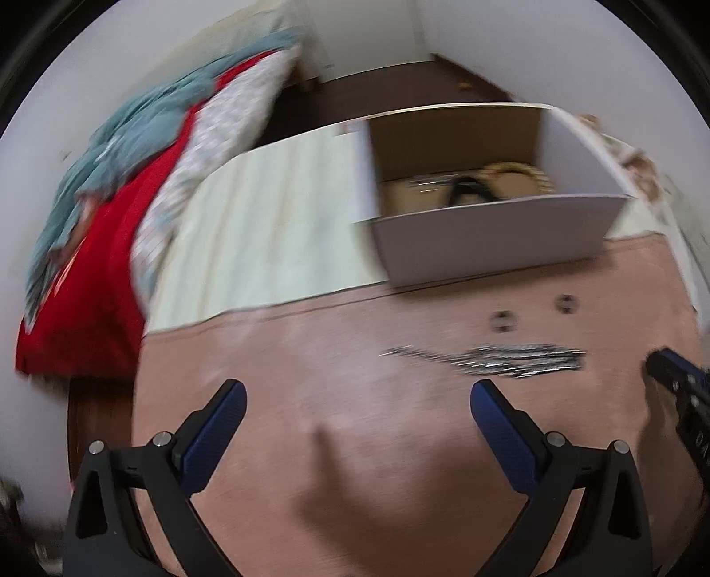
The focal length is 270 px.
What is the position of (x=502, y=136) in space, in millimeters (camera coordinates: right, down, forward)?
(131, -150, 187)

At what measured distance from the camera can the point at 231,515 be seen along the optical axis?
0.140 m

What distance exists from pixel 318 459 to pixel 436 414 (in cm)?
7.9

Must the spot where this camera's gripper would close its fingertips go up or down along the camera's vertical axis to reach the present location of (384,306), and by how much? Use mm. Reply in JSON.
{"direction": "up", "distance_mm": 32}

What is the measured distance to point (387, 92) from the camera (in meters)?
1.306

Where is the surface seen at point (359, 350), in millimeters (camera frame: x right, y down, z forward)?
(2, 32, 178)

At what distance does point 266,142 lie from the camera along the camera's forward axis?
1.314 metres

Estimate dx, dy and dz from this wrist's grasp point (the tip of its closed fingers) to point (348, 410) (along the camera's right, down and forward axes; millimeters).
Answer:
(-5, 33, 31)

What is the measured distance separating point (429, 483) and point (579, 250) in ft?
0.630

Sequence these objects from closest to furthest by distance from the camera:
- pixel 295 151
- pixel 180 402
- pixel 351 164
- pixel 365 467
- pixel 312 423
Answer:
pixel 365 467
pixel 312 423
pixel 180 402
pixel 351 164
pixel 295 151

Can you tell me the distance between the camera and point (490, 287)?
0.173 meters

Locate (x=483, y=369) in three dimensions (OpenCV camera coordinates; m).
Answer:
(0.078, 0.041, 0.151)

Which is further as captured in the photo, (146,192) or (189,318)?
(146,192)

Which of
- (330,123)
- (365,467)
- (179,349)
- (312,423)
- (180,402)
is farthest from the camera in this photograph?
(330,123)

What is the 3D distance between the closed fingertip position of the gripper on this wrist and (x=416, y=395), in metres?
0.049

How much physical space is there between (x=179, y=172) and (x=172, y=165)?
0.045 metres

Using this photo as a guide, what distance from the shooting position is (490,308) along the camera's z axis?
0.167 metres

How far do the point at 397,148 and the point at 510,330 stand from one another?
0.568 feet

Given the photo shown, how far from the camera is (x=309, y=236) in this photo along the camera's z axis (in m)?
0.234

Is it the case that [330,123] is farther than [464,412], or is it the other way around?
[330,123]

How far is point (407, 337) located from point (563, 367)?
0.361 ft

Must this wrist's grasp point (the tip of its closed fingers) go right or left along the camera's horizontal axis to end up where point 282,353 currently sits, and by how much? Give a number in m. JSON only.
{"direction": "left", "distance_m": 0.054}

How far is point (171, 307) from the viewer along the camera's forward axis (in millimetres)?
246

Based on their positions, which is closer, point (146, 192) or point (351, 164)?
point (351, 164)

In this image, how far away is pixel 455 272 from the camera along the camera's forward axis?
175 mm

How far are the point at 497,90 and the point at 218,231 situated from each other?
159.9 cm

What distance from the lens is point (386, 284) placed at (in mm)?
195
